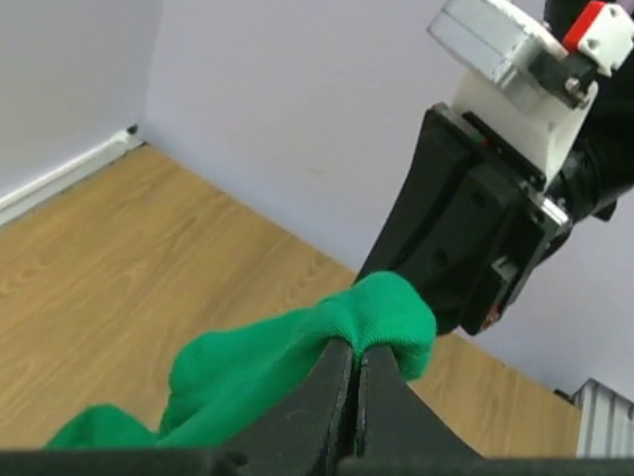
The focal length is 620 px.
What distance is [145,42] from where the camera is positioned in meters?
0.835

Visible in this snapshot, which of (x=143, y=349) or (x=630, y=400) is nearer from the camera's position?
(x=143, y=349)

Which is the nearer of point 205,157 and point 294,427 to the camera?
point 294,427

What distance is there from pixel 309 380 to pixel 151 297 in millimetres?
634

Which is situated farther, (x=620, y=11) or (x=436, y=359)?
(x=436, y=359)

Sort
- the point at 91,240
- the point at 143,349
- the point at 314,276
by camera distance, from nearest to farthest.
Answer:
the point at 143,349, the point at 91,240, the point at 314,276

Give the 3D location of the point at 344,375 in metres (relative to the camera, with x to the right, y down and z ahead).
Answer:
(0.005, 0.025, 0.111)

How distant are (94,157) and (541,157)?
723mm

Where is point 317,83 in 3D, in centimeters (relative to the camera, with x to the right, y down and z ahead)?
(0.3, -19.1, 78.4)

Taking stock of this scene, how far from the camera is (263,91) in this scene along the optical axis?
82.3cm

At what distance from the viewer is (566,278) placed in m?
0.777

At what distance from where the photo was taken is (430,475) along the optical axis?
3.2 cm

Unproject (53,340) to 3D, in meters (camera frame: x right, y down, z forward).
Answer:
(-0.257, 0.101, 0.635)

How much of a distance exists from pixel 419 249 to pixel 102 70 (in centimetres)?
62.5

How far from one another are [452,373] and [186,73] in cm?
53.0

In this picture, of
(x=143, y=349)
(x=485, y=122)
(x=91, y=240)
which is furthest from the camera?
(x=91, y=240)

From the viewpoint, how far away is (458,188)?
27.2 cm

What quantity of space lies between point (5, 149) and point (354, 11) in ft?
1.360

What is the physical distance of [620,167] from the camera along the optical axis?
303 mm

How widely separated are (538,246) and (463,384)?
54.0 centimetres

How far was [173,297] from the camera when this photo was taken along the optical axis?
0.725 metres

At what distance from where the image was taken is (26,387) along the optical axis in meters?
0.591

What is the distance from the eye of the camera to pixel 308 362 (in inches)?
5.48
